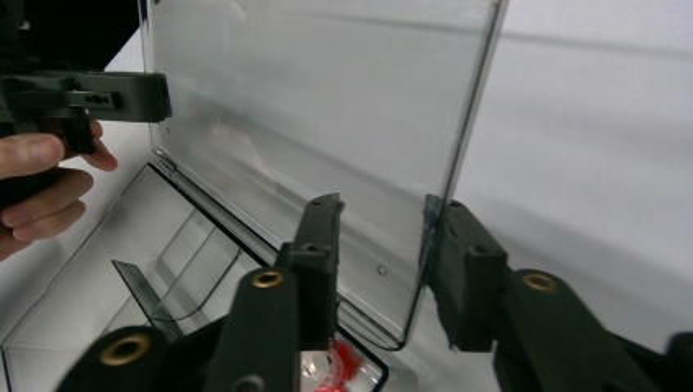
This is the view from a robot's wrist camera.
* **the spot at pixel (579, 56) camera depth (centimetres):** 16.5
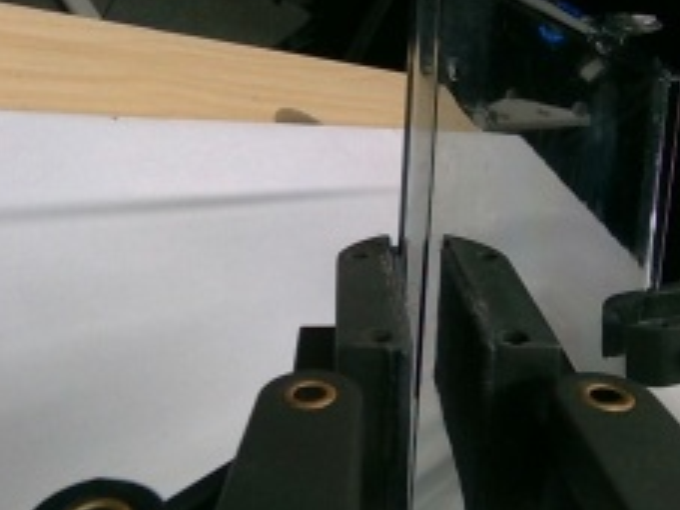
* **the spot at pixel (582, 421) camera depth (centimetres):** 6.5
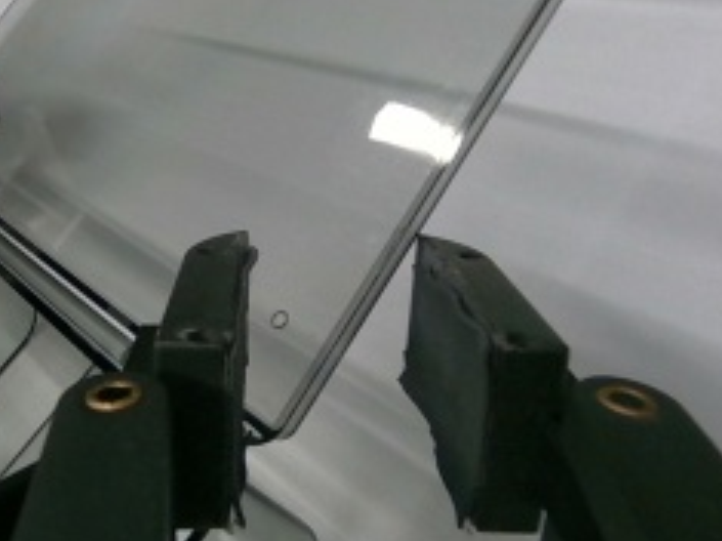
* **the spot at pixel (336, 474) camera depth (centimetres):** 14.1
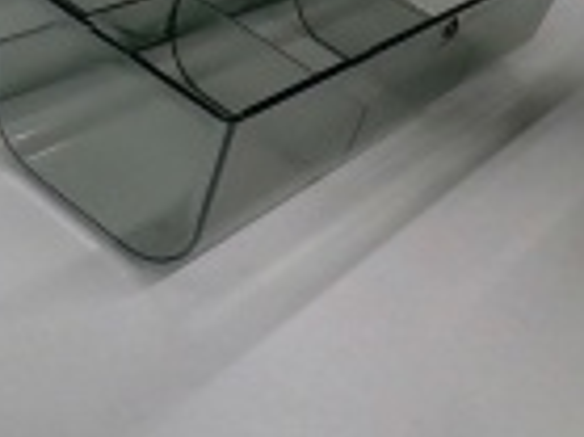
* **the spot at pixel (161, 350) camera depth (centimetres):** 18.1
